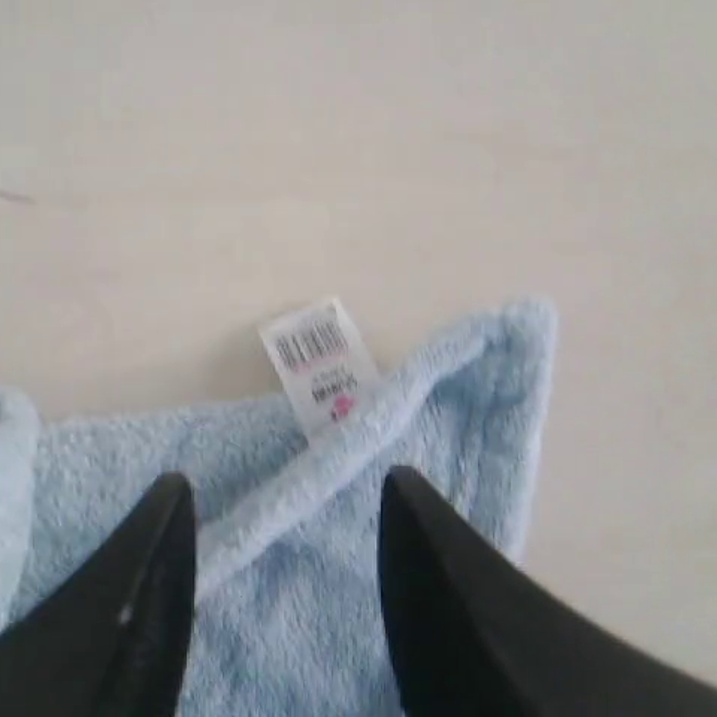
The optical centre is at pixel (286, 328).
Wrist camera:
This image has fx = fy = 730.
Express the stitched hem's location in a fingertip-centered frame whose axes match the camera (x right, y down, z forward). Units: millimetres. (38, -12, 107)
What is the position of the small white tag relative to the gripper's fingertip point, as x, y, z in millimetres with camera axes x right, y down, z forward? (11, -20, 112)
